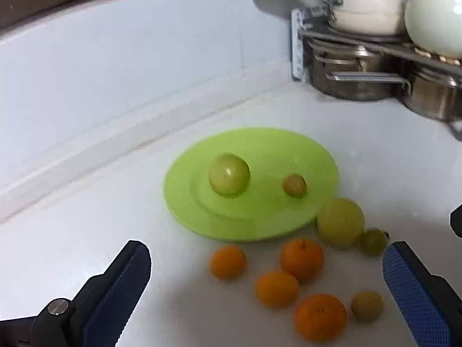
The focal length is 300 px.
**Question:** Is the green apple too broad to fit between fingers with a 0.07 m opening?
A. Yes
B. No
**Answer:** B. No

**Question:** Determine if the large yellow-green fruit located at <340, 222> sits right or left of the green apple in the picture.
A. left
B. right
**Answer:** B. right

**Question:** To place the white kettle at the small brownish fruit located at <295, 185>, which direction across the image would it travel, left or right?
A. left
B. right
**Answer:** A. left

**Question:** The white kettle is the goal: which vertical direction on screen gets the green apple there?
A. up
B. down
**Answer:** A. up

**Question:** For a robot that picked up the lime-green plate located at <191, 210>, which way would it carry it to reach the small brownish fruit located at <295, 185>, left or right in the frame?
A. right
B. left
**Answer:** A. right

